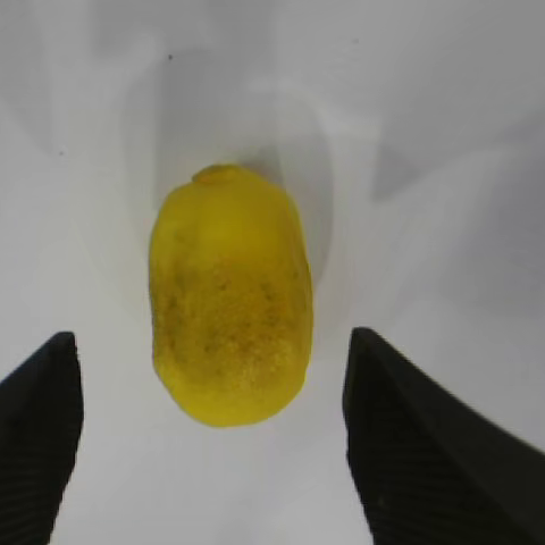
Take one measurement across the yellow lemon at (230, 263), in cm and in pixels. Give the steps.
Real size ≈ 6.4 cm
Opposite edges: (227, 163), (235, 426)
Apparent size = √((235 - 227)² + (426 - 163)²) = 263 px
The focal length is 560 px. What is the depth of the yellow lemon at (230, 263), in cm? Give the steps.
Distance from the camera = focal length × real size / apparent size = 560 × 6.4 / 263 = 13.6 cm
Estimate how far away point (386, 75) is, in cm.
15.4
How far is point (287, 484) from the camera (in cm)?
18.3
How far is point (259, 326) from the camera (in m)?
0.125
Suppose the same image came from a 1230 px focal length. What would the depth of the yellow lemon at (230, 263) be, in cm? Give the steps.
Distance from the camera = focal length × real size / apparent size = 1230 × 6.4 / 263 = 29.9 cm
